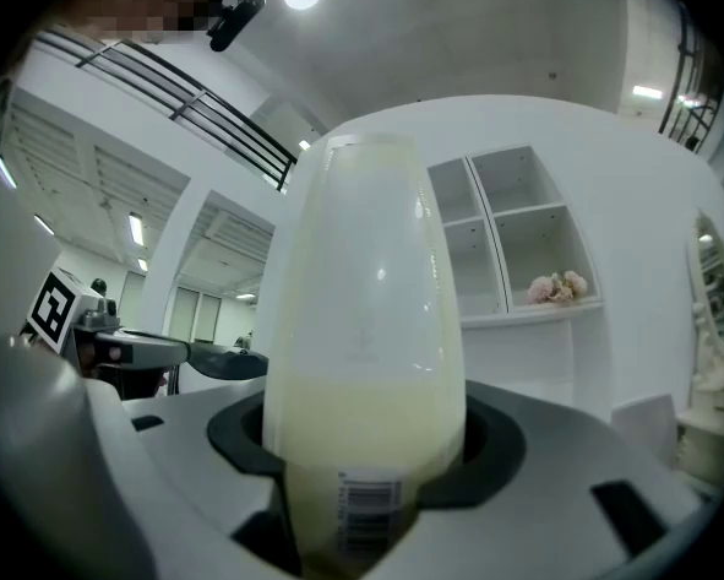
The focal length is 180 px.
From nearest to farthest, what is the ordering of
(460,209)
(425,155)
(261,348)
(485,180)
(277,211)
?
(485,180)
(460,209)
(425,155)
(261,348)
(277,211)

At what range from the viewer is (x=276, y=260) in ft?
5.113

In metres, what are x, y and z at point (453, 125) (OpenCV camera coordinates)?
(0.615, -1.084, 0.900)

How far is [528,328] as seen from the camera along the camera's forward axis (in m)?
0.526

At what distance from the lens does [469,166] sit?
21.61 inches

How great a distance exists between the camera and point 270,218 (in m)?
1.777

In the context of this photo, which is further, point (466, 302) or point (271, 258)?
point (271, 258)

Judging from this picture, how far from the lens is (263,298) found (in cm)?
149.9

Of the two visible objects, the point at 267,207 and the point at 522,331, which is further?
the point at 267,207

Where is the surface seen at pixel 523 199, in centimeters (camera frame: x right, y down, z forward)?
(69.4, -38.2, 59.2)

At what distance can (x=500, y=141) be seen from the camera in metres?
0.709

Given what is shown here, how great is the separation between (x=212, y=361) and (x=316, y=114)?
413.5 centimetres

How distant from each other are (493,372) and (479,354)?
8.0 centimetres

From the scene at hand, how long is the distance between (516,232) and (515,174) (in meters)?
0.295

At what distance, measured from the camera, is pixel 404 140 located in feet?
0.327

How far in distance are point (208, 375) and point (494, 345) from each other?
3.833ft

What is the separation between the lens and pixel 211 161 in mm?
1239

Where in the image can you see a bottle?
(364, 341)
